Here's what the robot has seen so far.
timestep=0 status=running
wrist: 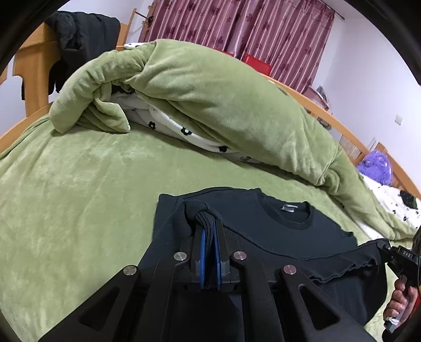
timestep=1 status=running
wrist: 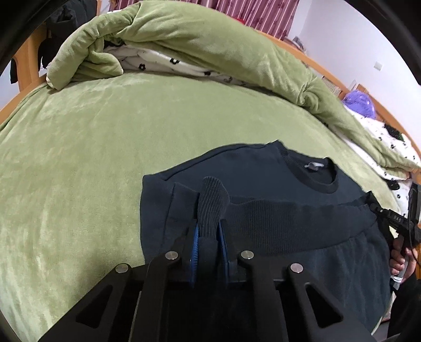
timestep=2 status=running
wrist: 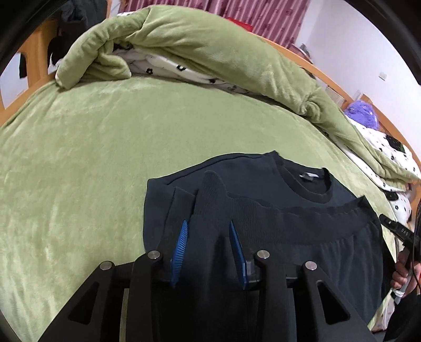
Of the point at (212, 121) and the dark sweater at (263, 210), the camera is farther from the point at (212, 121).
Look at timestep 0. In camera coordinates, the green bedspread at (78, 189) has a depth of 22.1 cm.
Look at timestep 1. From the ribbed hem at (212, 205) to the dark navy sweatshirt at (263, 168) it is 11.1 cm.
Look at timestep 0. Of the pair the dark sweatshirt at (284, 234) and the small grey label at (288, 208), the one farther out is the small grey label.
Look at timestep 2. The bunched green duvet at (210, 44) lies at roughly 31.5 cm from the camera.
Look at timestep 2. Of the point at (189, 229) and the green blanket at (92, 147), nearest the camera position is the point at (189, 229).
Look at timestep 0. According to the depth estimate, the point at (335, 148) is 44.5 cm from the camera.
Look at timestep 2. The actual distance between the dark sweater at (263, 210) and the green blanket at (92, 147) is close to 26.2 cm.
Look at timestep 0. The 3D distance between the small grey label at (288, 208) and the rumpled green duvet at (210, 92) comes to 31.2 cm.
